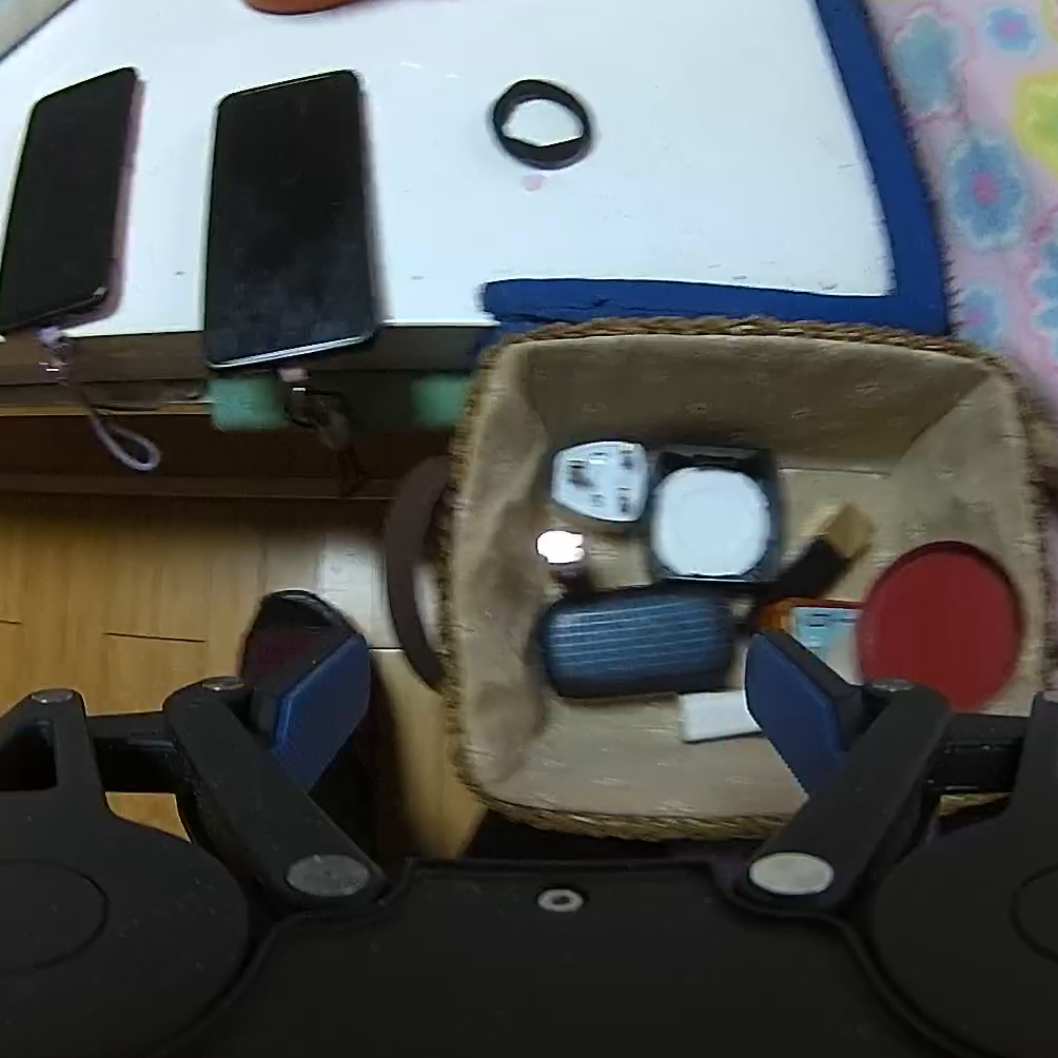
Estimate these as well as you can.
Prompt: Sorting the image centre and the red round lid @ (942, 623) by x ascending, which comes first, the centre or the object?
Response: The centre.

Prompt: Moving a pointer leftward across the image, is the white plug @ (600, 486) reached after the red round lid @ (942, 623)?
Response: Yes.

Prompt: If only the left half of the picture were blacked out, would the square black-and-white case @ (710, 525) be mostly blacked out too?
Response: No.

